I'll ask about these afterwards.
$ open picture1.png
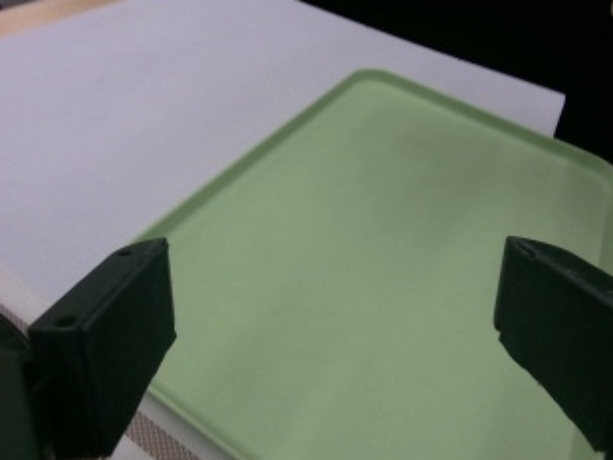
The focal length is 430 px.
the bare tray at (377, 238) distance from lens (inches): 12.2
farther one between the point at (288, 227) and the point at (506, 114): point at (506, 114)
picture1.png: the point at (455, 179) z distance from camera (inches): 14.5
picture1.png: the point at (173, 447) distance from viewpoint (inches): 7.7
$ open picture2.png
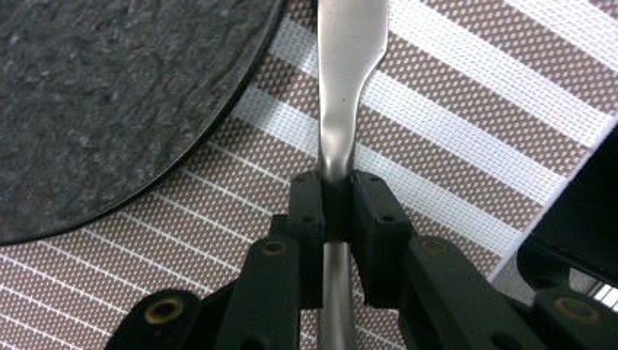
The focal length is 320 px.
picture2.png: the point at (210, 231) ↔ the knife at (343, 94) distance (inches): 3.0
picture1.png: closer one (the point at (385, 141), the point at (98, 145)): point at (98, 145)
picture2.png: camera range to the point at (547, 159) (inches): 4.4
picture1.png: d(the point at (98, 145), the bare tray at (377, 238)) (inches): 8.9
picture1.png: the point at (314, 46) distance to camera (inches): 20.1
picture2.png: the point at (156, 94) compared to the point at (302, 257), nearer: point at (302, 257)
